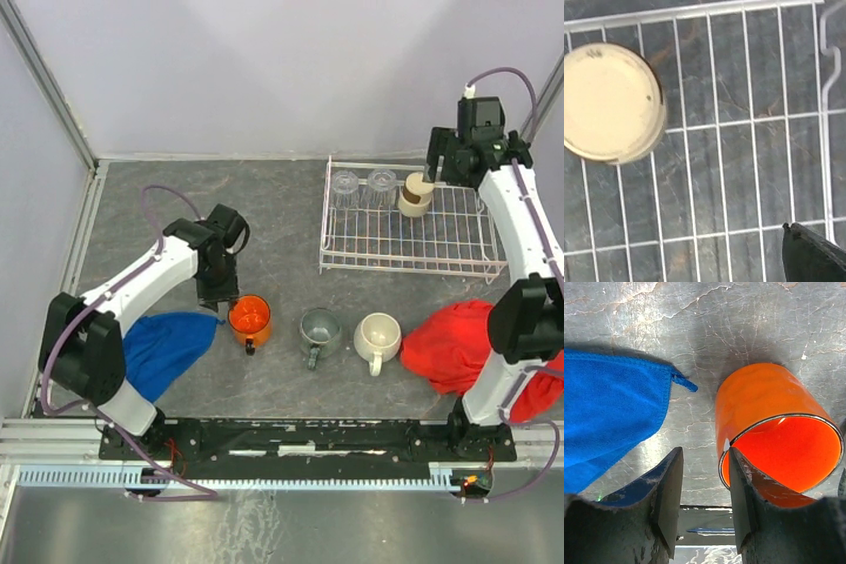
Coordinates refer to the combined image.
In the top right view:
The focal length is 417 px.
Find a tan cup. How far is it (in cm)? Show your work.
Pixel: (601, 102)
Endpoints: (605, 43), (605, 162)
Apparent size = 162 - 43 = 119 px
True size ≈ 6.6 cm
Distance from the camera = focal length · true size / apparent size = 417 · 6.6 / 119 = 23.1 cm
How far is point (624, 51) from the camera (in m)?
0.229
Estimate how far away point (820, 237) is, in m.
0.129
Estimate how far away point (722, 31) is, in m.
0.356
